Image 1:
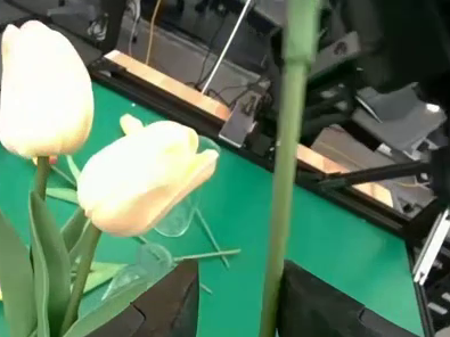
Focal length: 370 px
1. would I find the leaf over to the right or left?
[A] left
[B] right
A
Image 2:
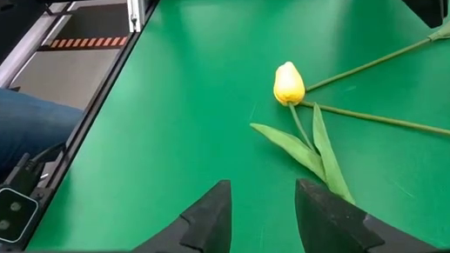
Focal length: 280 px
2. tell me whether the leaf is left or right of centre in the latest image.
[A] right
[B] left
A
